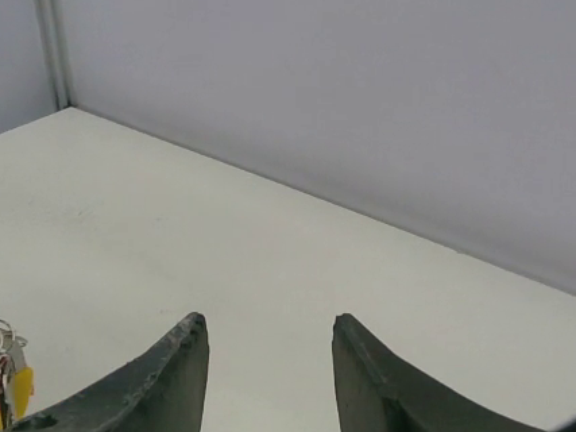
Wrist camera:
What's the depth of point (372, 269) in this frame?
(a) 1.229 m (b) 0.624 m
(b)
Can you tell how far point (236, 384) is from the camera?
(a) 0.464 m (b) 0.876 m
(a)
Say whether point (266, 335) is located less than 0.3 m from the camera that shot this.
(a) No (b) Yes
(a)
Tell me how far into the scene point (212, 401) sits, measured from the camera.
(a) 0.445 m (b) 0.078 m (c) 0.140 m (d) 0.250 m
(a)
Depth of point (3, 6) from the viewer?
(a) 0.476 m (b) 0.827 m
(b)
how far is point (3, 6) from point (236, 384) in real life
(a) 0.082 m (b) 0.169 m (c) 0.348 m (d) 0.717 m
(d)
